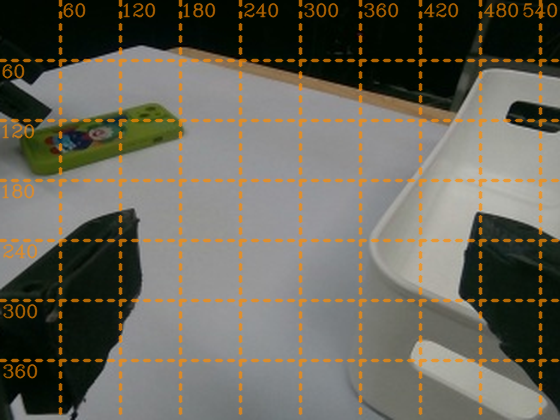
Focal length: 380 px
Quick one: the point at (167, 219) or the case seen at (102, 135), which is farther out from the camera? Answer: The case seen at (102, 135)
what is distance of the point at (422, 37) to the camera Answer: 207.6 cm
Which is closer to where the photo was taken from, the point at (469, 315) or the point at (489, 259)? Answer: The point at (489, 259)
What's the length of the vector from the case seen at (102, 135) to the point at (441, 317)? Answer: 35.8 cm
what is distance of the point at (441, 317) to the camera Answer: 13.1 cm
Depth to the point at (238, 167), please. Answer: 36.1 cm
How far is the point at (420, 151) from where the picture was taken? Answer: 39.9 cm
